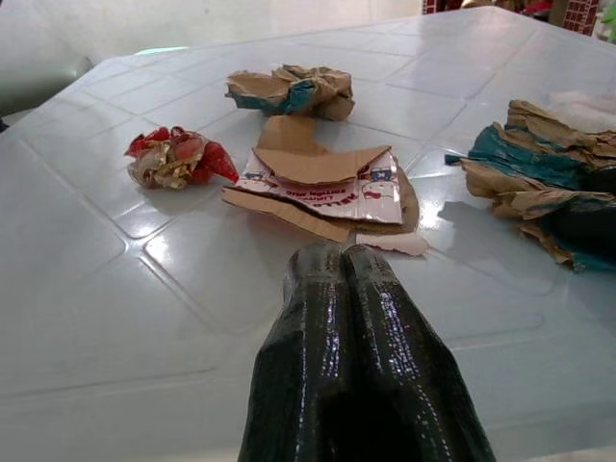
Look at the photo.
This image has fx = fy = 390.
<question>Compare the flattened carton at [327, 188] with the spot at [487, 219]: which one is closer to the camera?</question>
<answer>The spot at [487, 219].</answer>
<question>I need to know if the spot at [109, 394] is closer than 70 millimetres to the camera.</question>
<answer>No.</answer>
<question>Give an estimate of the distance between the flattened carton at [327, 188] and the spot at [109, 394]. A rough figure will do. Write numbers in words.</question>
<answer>One hundred sixty-nine millimetres.</answer>
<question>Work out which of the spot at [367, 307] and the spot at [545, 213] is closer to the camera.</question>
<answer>The spot at [367, 307].</answer>
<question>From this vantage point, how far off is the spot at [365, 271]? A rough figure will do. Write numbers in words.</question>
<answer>Eighty millimetres.</answer>
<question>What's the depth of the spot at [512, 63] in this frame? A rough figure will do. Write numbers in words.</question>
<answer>Four hundred sixty-eight millimetres.</answer>
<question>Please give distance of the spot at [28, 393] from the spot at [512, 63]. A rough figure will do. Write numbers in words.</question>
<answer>Five hundred forty-six millimetres.</answer>
